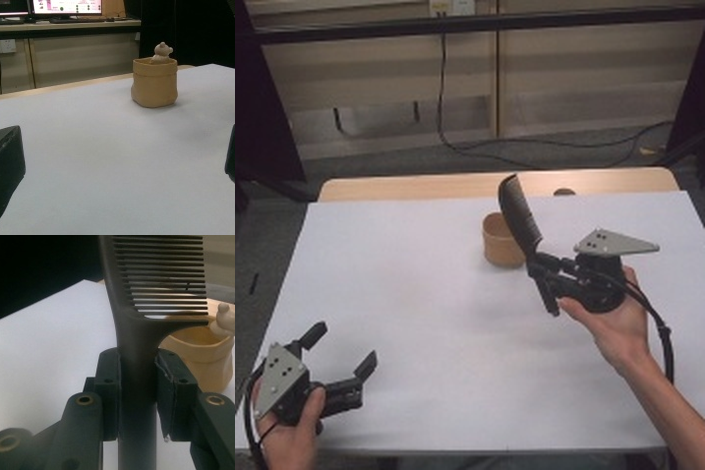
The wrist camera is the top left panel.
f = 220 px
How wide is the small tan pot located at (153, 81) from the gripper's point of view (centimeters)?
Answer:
7.3 cm
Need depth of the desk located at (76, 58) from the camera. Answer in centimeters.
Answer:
158.4 cm
